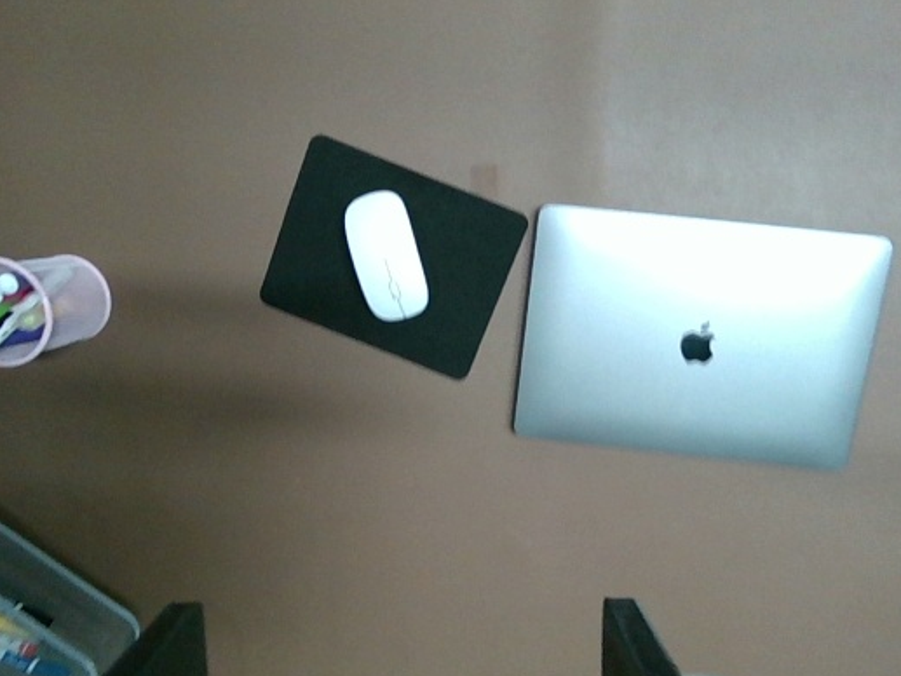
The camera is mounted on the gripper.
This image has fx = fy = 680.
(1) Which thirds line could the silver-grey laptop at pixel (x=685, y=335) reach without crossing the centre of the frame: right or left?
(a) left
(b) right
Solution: b
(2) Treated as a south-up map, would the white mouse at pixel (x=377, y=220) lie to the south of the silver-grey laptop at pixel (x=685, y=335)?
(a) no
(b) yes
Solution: b
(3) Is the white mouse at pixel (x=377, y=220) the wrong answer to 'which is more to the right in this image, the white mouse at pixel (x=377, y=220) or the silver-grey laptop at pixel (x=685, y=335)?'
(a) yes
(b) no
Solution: a
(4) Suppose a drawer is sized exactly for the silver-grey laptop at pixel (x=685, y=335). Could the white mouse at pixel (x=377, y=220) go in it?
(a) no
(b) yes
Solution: b
